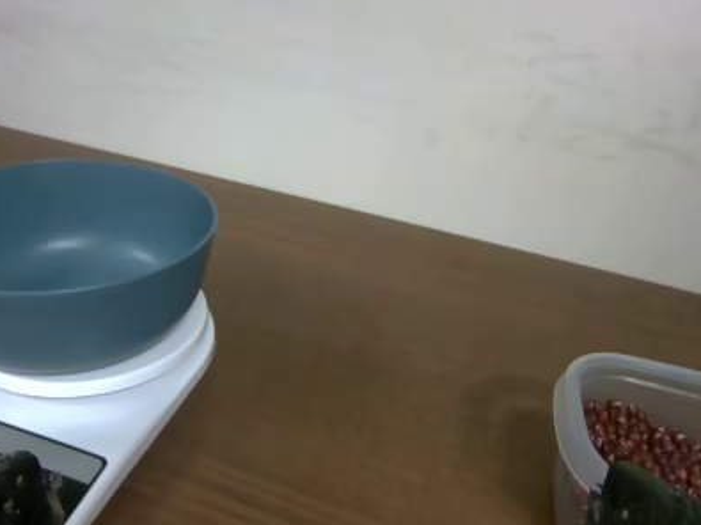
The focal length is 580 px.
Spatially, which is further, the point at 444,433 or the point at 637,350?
the point at 637,350

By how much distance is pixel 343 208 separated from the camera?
644 millimetres

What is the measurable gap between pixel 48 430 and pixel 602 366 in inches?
11.39

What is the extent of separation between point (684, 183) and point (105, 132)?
0.626m

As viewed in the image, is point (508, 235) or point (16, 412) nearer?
point (16, 412)

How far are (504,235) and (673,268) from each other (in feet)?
0.548

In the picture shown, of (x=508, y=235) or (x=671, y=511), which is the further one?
(x=508, y=235)

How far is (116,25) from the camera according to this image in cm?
62.1

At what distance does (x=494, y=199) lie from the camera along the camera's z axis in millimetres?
603

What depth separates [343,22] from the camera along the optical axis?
565mm

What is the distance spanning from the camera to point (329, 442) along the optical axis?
13.16 inches

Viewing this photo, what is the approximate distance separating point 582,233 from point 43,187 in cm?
49.2

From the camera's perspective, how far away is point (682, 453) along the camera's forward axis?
1.007 ft

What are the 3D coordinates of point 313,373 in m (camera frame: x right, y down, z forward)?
(-0.025, 0.075, 0.386)

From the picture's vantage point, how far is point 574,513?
0.913 ft

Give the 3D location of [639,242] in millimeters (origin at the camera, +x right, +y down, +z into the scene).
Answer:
(288, -20, 585)

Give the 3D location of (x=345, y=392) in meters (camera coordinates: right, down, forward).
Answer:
(-0.004, 0.085, 0.375)

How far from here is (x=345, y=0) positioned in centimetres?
55.7

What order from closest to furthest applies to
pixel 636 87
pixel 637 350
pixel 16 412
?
pixel 16 412 < pixel 637 350 < pixel 636 87

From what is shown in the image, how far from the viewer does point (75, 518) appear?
244 millimetres

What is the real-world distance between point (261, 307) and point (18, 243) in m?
0.174

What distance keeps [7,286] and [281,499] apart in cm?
21.6

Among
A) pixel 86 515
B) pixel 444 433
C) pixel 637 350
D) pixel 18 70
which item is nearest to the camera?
pixel 86 515
